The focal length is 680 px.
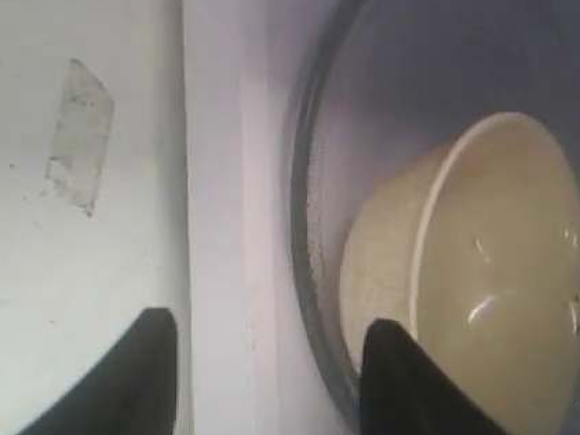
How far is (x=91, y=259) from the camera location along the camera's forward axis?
24.2 cm

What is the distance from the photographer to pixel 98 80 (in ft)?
0.820

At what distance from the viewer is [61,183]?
23.4cm

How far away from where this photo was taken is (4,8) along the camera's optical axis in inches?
8.75

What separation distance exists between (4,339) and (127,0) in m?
0.135

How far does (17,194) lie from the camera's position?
222 millimetres

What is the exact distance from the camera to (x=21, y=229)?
223 millimetres

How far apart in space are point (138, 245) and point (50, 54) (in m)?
0.075

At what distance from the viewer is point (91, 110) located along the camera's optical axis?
24.6 centimetres

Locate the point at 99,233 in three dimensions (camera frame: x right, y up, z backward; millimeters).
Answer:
(-69, -6, -245)

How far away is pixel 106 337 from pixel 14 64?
0.099 metres

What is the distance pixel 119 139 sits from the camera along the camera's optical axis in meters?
0.254

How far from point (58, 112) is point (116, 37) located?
1.63 inches

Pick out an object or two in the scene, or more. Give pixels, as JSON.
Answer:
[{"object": "glass turntable", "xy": [313, 176]}, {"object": "small cream bowl", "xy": [506, 271]}]

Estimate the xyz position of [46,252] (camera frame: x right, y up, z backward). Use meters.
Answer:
(-0.082, -0.012, -0.229)
